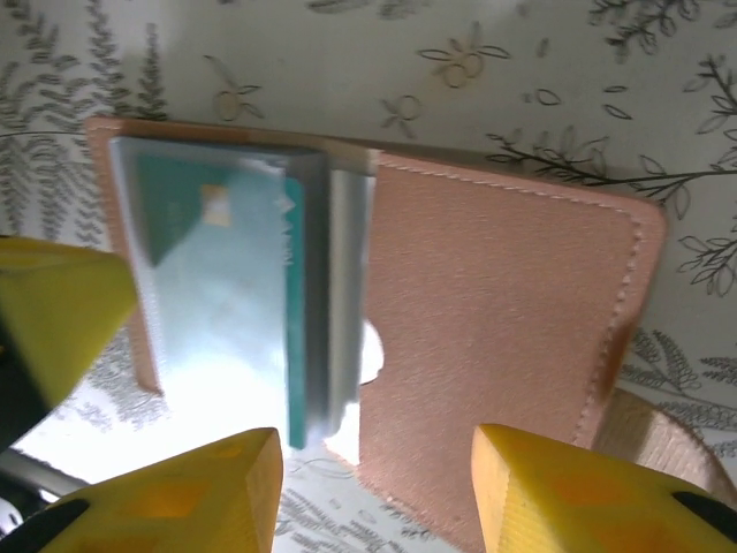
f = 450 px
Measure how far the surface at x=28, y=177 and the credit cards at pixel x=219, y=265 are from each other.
approximately 0.102 m
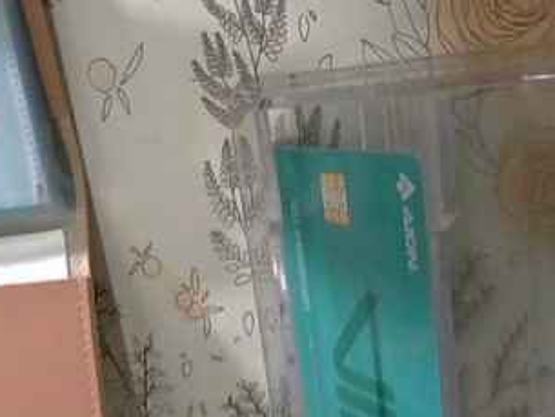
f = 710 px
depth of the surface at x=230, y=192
approximately 0.185 m
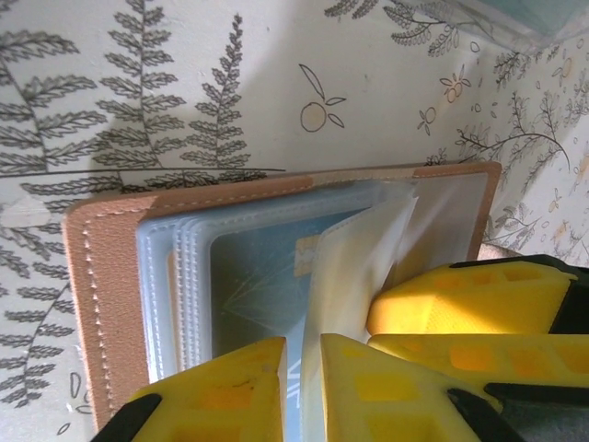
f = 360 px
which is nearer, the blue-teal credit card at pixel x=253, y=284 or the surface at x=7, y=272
the surface at x=7, y=272
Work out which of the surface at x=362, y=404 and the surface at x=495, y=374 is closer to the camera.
the surface at x=362, y=404
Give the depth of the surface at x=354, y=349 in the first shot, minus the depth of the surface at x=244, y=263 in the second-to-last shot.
-0.062 m
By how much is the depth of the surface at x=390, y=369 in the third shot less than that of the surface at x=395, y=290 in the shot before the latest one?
0.071 m
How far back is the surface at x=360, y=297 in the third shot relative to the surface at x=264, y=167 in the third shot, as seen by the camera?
approximately 0.030 m
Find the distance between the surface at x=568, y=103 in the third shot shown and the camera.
approximately 0.192 m
